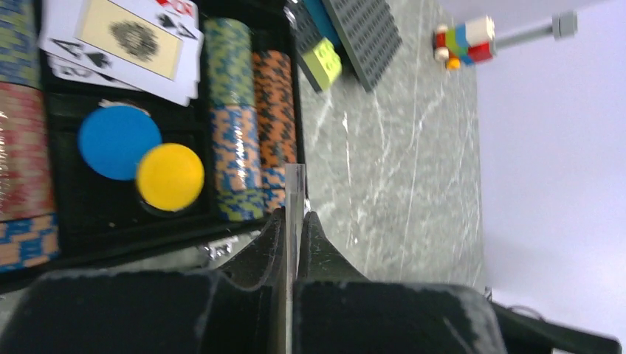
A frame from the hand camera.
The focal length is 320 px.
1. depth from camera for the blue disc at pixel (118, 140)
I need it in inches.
8.2in
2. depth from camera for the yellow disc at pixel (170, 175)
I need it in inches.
9.2in
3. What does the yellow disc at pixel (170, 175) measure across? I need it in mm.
49mm
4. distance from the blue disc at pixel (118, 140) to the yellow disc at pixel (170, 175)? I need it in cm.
4.1cm
